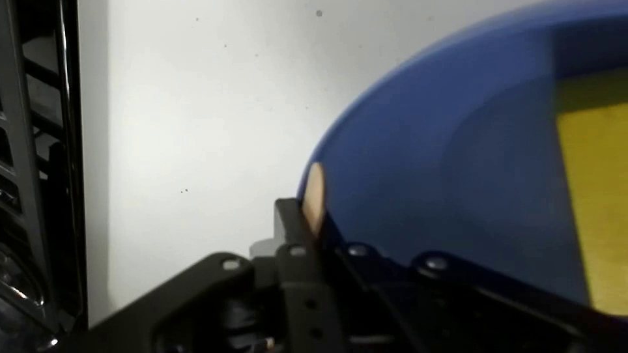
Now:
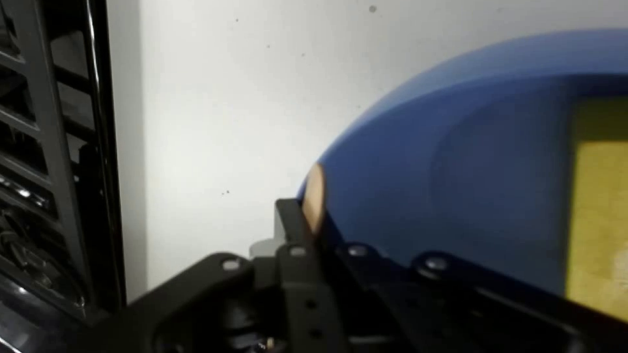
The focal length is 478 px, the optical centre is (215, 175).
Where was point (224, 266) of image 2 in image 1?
on the gripper
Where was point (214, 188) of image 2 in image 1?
[174, 187]
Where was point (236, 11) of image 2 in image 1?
[197, 11]
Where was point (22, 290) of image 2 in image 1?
out of view
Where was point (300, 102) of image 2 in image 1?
[255, 102]
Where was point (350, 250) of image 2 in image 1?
on the gripper
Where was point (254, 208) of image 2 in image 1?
[211, 208]
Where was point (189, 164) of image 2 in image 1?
[151, 162]
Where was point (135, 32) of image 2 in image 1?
[103, 29]
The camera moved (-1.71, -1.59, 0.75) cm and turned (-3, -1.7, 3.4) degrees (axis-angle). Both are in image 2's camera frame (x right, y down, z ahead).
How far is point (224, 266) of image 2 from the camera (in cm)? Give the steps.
In image 1: it moves with the camera, so can't triangulate
Depth ≈ 11.9 cm
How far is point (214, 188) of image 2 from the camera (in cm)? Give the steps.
In image 1: (174, 187)
Lens distortion: small
Without the rotation = (174, 187) rotated by (3, 1.7, -3.4) degrees = (188, 164)
Shift in x = 188 − 214 = -26 px
Pixels from centre = 188 − 215 = -27 px
Depth = (focal length × move right − pixels from centre × move ahead) ÷ shift = (478 × (-1.71) − (-27) × 0.75) ÷ (-26) = (-817.38 − (-20.25)) ÷ (-26) = -797.13 ÷ (-26) = 30.7 cm
